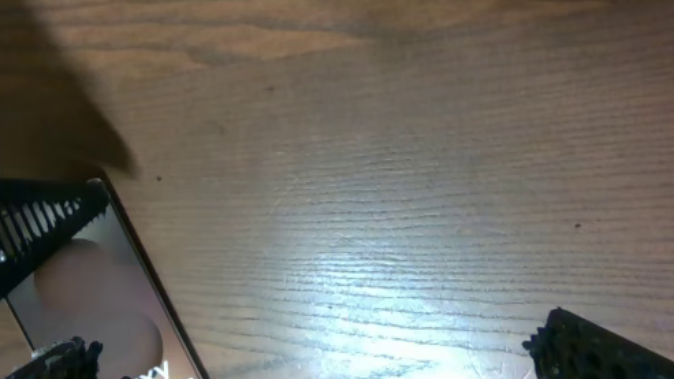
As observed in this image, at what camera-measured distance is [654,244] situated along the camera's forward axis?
0.22 m

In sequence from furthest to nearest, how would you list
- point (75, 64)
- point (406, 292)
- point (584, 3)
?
point (75, 64), point (406, 292), point (584, 3)

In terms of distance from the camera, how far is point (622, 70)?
8.32 inches

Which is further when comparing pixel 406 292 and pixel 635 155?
pixel 406 292

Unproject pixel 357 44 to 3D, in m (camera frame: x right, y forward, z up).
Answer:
(0.010, 0.233, 0.075)

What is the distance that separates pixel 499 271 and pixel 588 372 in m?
0.17

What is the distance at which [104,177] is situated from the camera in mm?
278

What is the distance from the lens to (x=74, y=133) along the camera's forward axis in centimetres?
27.8

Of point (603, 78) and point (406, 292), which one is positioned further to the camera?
point (406, 292)

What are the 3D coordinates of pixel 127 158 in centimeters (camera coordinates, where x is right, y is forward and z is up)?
(-13.3, 27.3, 2.0)

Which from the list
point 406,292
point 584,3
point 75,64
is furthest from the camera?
point 75,64

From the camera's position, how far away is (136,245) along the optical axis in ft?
0.93

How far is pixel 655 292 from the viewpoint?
22.4 cm

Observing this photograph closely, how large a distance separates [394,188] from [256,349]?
13.6 cm

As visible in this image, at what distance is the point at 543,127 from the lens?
0.22 meters

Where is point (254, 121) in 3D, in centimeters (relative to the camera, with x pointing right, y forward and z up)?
(-4.7, 25.1, 3.9)

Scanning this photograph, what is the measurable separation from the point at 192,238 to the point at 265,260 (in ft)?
0.17

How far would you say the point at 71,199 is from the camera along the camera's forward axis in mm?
235

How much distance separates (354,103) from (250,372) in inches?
7.14

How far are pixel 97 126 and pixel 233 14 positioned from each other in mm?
115

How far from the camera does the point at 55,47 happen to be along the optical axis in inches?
10.64

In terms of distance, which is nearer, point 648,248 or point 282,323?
point 648,248

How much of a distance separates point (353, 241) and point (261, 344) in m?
0.09
